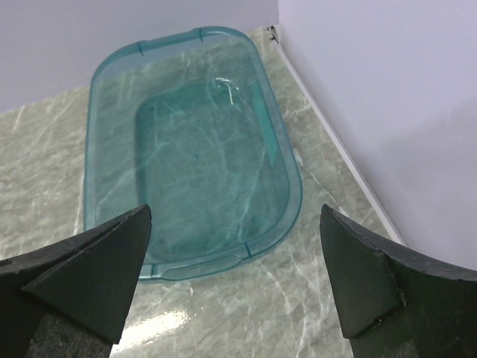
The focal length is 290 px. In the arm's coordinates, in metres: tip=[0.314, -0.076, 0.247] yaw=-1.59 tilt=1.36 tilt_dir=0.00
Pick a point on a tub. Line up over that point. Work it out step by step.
Tub: at (171, 41)
Spot straight below the gripper: (264, 282)
Error right in the image ~ -0.133 m
Error up in the image ~ 0.359 m
Image right, in the arm's axes = (cos(yaw), sin(yaw)) = (cos(-1.59), sin(-1.59)) = (-0.019, -1.000)
Image up, in the arm's axes = (-sin(yaw), cos(yaw)) = (1.000, -0.019)
Move = error right * image right + error up * image up = -0.133 * (-0.019, -1.000) + 0.359 * (1.000, -0.019) = (0.362, 0.126) m
Target = tip + move = (0.314, -0.076) + (0.362, 0.126) = (0.676, 0.050) m
Length of the move = sqrt(0.362**2 + 0.126**2) = 0.383 m
Lined up to begin with (within 0.02 m)? 0.383 >= 0.02, so no
